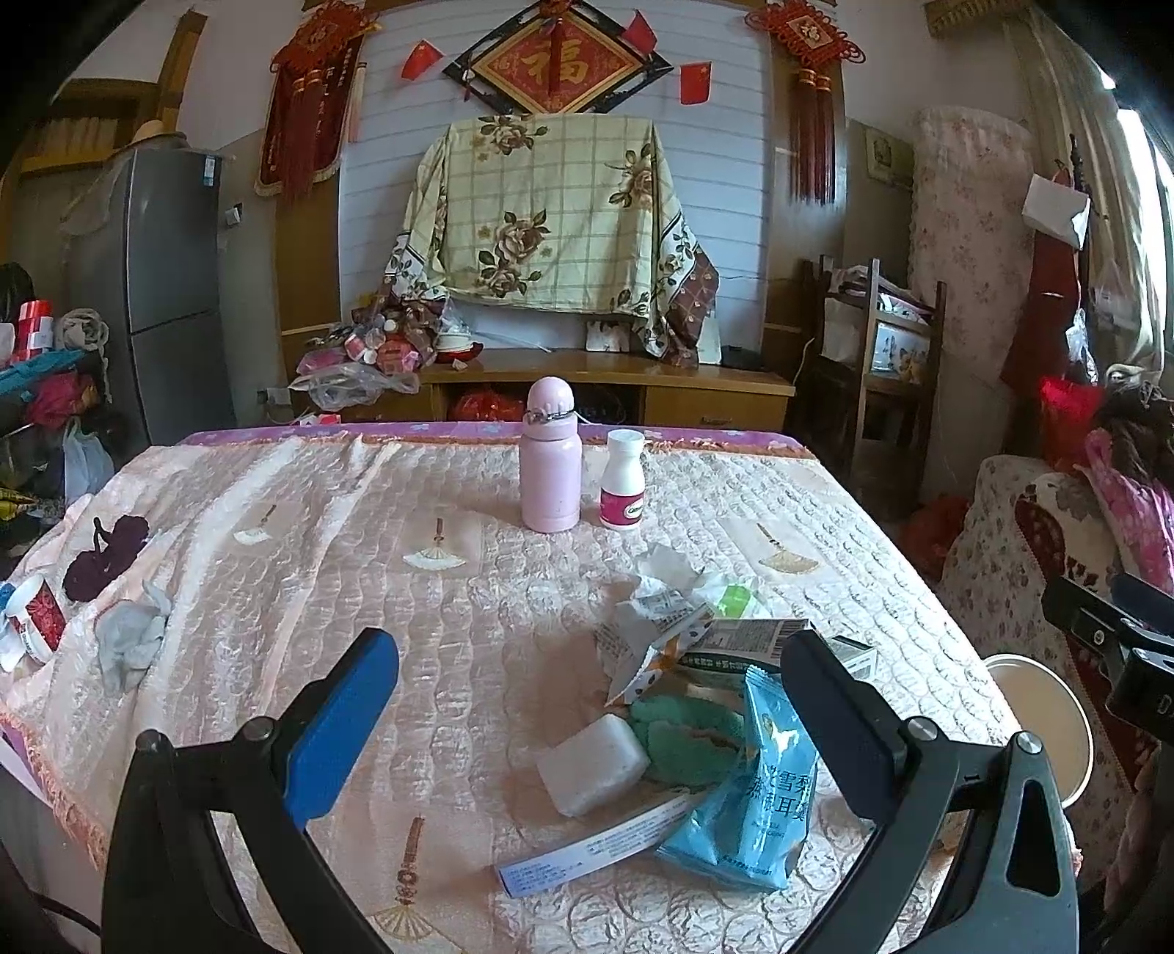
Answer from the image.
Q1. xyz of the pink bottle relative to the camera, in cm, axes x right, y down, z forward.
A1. -3.5, -5.6, 45.7

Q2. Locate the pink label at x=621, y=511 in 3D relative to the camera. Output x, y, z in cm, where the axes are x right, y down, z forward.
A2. 4.0, 0.9, 49.9

